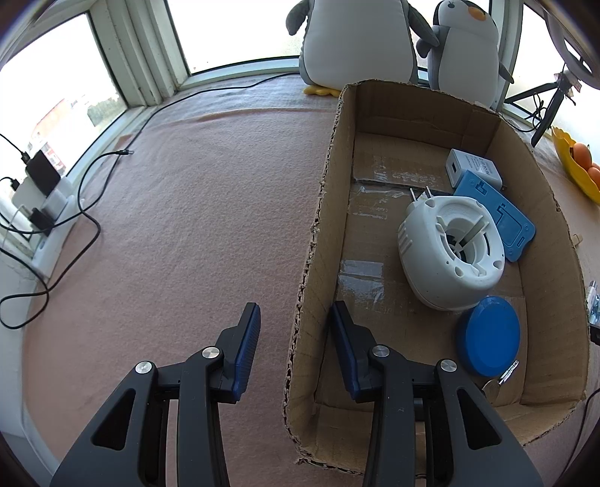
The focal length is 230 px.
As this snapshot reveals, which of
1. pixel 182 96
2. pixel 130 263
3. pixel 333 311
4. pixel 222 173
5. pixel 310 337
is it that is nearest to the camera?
pixel 310 337

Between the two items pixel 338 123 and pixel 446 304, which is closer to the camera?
pixel 446 304

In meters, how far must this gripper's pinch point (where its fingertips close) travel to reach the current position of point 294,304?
0.008

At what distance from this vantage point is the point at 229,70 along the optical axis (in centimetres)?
36.1

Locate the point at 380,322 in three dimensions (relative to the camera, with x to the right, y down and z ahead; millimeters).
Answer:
(49, 42, 123)

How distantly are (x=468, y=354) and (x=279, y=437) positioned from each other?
11.5 cm

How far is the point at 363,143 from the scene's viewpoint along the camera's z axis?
0.20 meters

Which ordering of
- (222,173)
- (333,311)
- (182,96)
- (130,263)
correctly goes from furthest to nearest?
(182,96) > (222,173) > (130,263) > (333,311)

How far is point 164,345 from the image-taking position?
13.1cm

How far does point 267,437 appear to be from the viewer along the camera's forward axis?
0.10 m

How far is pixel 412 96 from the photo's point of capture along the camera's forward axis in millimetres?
164

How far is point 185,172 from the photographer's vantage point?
0.22 m

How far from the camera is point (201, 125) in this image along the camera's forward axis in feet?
0.88

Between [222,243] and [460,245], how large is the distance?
15.8 cm

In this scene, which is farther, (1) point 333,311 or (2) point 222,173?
(2) point 222,173

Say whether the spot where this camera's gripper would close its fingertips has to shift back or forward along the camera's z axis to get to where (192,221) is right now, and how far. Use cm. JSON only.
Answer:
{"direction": "forward", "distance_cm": 5.1}

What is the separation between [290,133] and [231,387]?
23.6cm

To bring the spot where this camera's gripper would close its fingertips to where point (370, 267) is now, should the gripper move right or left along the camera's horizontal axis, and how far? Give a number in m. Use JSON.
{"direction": "right", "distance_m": 0.048}

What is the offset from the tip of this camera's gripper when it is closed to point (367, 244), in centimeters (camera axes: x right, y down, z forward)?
(4.8, -3.8, 1.9)

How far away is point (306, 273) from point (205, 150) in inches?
8.73

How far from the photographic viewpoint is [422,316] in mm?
121

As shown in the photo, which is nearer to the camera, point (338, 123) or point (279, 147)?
point (338, 123)

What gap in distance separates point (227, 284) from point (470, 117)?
10.60 inches

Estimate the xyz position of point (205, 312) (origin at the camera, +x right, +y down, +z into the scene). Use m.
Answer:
(-0.060, 0.041, 0.142)

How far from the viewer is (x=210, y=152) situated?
0.23 metres

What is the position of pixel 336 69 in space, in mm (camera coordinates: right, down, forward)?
(55, -243, 240)

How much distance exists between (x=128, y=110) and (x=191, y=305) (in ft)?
1.63
